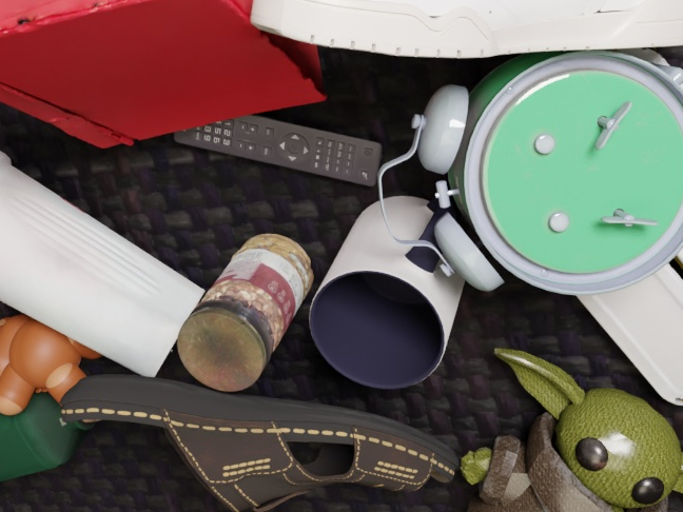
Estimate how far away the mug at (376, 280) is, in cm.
57.6
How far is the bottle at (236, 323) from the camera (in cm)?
61.9
